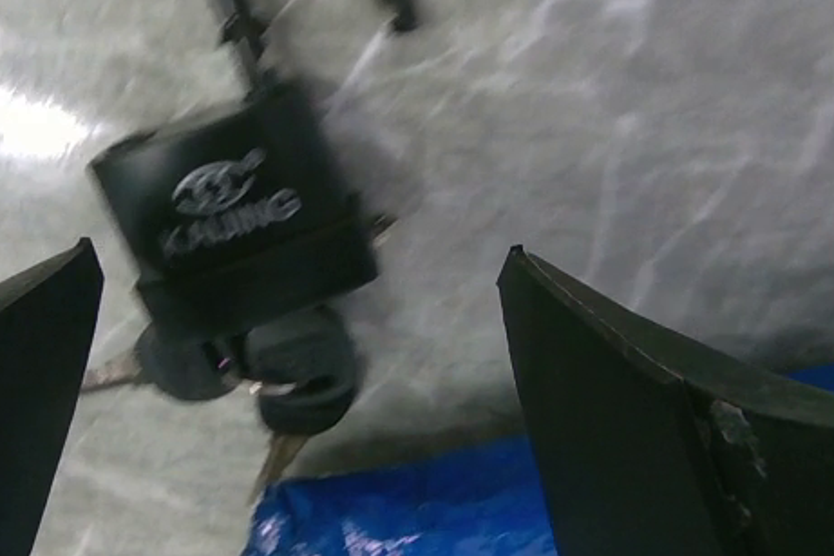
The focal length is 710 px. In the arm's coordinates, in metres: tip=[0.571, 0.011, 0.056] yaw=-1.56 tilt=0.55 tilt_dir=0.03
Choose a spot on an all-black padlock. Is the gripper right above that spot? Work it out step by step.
All-black padlock: pixel (236, 209)
Where the gripper would land: (298, 243)
Error right in the image ≈ -0.013 m
Error up in the image ≈ 0.008 m
Image right, in the arm's axes = (cos(yaw), sin(yaw)) = (cos(-1.56), sin(-1.56)) = (0.011, -1.000)
Image up, in the arm's axes = (-sin(yaw), cos(yaw)) = (1.000, 0.011)
Move = error right × image right + error up × image up = -0.013 × (0.011, -1.000) + 0.008 × (1.000, 0.011) = (0.008, 0.013) m
Goal = tip + move = (0.571, 0.011) + (0.008, 0.013) = (0.579, 0.024) m
Distance to move = √(0.008² + 0.013²) = 0.015 m
Lined up (within 0.02 m)? 0.015 < 0.02, so yes
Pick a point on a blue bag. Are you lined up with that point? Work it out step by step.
Blue bag: pixel (453, 544)
Where the gripper would land: (298, 243)
Error right in the image ≈ 0.037 m
Error up in the image ≈ -0.071 m
Image right, in the arm's axes = (cos(yaw), sin(yaw)) = (cos(-1.56), sin(-1.56)) = (0.011, -1.000)
Image up, in the arm's axes = (-sin(yaw), cos(yaw)) = (1.000, 0.011)
Move = error right × image right + error up × image up = 0.037 × (0.011, -1.000) + (-0.071) × (1.000, 0.011) = (-0.071, -0.038) m
Goal = tip + move = (0.571, 0.011) + (-0.071, -0.038) = (0.500, -0.027) m
Distance to move = √((-0.071)² + (-0.038)²) = 0.081 m
Lined up (within 0.02 m)? 0.081 ≥ 0.02, so no
